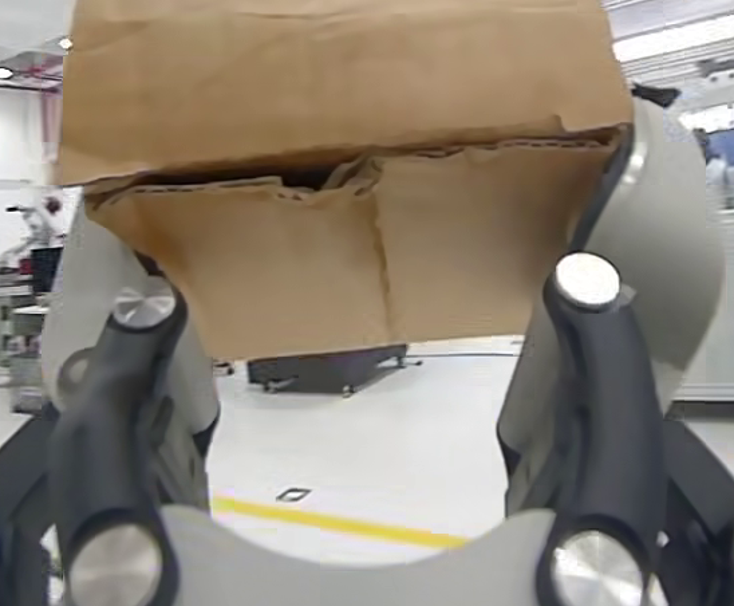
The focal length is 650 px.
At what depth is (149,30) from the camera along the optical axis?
9.5 centimetres

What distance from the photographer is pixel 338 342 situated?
0.124 meters

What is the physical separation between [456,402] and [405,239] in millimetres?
4131

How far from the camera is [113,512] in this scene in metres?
0.073

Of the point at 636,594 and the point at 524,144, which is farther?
the point at 524,144

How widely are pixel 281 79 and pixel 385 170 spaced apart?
0.068 feet

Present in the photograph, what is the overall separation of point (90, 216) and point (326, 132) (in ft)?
0.124

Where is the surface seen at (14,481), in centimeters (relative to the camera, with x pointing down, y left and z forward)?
(2.3, 4.6, 9.0)

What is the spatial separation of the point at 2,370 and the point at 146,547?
21.318 ft

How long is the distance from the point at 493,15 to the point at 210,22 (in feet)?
0.146

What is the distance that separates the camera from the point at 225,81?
3.65 inches

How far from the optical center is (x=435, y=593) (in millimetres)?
68

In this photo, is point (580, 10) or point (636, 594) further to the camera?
point (580, 10)

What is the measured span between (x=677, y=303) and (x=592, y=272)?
0.050ft

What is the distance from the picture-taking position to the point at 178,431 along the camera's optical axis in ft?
0.311

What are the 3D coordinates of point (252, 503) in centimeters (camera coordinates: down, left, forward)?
(90.0, 54.2, 323.5)

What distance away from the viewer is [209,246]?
4.06 inches

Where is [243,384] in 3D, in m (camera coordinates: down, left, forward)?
(0.631, 1.004, 5.330)

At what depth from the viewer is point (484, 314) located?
12.2 cm

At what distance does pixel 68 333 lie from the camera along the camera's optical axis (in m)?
0.102
